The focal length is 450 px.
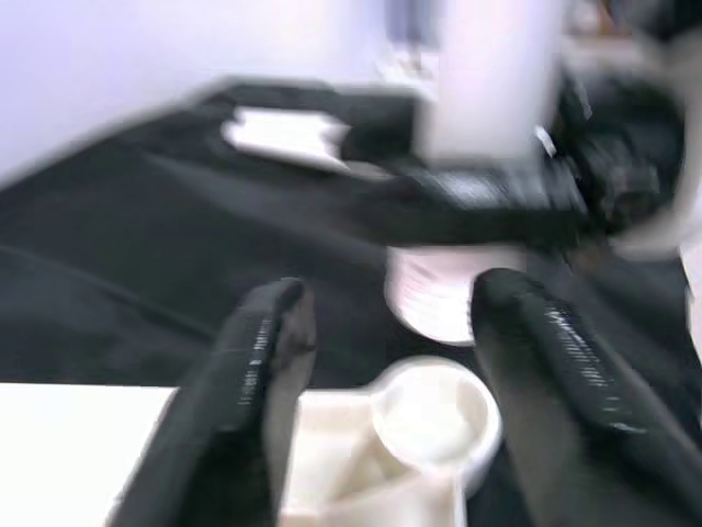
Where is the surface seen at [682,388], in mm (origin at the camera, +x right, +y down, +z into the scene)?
(161, 62, 218)

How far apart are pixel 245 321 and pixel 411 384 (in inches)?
5.47

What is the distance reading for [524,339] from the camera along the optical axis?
72 millimetres

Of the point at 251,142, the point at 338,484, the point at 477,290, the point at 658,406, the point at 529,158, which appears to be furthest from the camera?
the point at 251,142

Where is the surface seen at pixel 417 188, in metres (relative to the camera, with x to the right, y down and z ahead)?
(0.016, -0.018, 0.112)

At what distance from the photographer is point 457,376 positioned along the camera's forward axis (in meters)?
0.194

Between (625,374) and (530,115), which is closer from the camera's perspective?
(625,374)

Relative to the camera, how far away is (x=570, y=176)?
117mm

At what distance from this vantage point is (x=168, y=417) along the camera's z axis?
0.061 meters

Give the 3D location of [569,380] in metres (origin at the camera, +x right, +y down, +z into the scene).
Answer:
(0.029, 0.016, 0.061)

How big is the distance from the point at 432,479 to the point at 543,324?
12.3cm

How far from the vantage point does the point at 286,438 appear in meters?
0.073

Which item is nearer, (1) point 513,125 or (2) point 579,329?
(2) point 579,329

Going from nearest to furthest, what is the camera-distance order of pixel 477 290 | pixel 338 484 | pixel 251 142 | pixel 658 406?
pixel 658 406 → pixel 477 290 → pixel 338 484 → pixel 251 142

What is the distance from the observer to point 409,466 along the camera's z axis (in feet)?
0.576

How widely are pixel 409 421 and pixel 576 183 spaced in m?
0.120

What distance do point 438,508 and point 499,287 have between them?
11.6 cm

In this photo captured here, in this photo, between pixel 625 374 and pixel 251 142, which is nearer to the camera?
pixel 625 374

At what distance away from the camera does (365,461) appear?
0.617ft

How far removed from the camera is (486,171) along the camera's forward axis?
0.112 m

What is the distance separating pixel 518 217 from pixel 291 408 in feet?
0.241

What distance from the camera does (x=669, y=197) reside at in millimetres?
118
